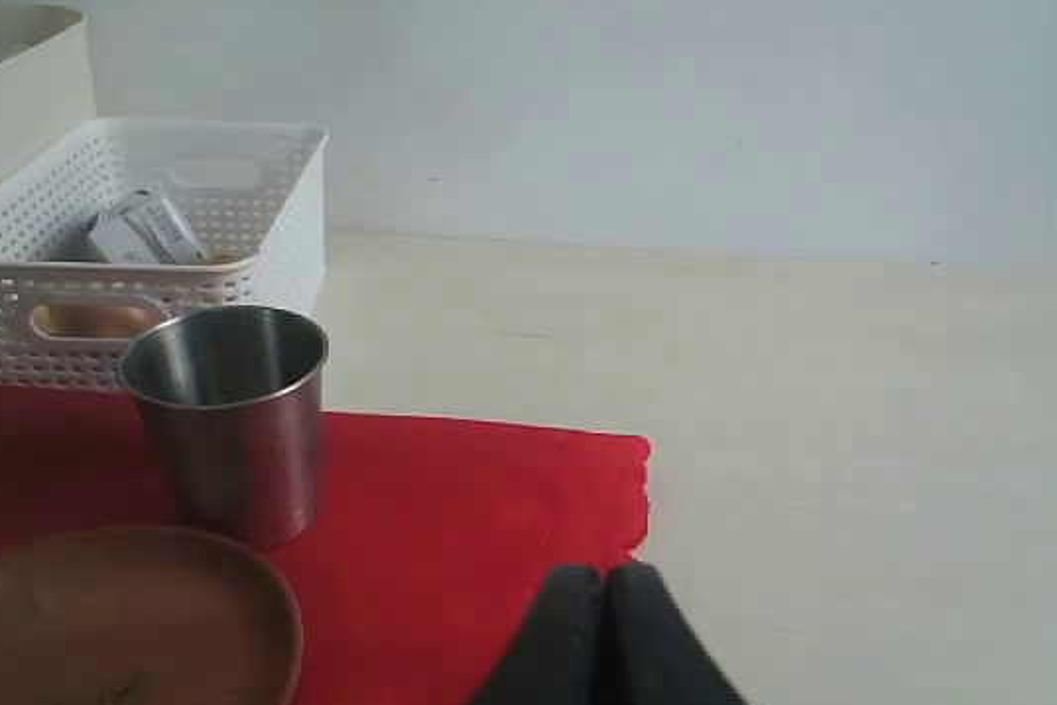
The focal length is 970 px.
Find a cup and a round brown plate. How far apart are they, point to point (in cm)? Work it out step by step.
Cup: pixel (221, 379), depth ≈ 41.3 cm
Round brown plate: pixel (138, 650), depth ≈ 34.5 cm
Difference across the image ≈ 9.5 cm
Depth difference = 41.3 - 34.5 = 6.8 cm
Straight-line distance = √(difference across the image² + depth difference²) = √(9.5² + 6.8²) = 11.7 cm
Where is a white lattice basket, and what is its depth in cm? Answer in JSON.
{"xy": [243, 182], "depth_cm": 62.3}
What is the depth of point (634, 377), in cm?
54.4
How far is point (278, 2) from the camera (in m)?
0.616
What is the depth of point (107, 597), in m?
0.363
